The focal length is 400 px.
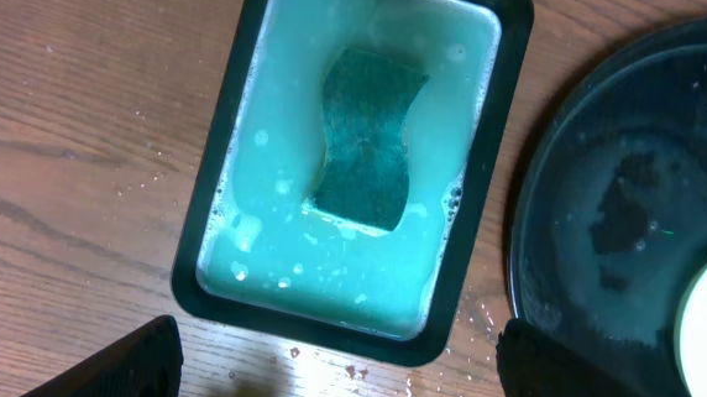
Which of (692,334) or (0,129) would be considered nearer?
(0,129)

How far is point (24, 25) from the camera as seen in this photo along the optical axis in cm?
27.1

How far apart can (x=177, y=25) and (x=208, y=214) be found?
0.14 metres

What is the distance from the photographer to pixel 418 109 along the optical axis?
295 mm

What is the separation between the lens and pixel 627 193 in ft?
1.04

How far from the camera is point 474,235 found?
0.974 feet

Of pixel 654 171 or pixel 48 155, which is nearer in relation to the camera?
pixel 48 155

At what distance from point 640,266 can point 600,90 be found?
0.14 m

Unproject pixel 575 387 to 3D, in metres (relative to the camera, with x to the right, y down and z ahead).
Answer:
(0.037, 0.031, 0.067)

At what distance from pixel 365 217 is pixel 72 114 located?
0.727 ft

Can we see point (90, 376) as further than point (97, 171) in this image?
No

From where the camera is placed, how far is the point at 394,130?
29.3 cm

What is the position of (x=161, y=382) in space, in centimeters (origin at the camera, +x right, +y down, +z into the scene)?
(-4.2, 4.0, 8.5)

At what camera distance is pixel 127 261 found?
11.14 inches

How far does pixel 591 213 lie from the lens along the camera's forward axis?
31.3cm

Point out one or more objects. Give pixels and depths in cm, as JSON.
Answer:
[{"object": "dark sponge", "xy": [366, 140], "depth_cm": 29.1}]

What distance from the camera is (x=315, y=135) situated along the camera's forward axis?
0.29 metres

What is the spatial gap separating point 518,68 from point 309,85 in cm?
15.5
